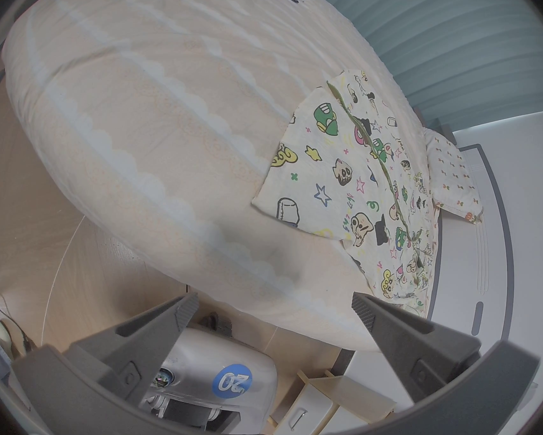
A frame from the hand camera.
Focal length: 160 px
Between the point at (321,89) and the point at (180,75), what's closest to the camera? That's the point at (180,75).
The point at (156,180): more than 6 centimetres from the lens or not? Yes
Say whether the point at (230,266) sits closer to the lens than the point at (410,151) does. Yes
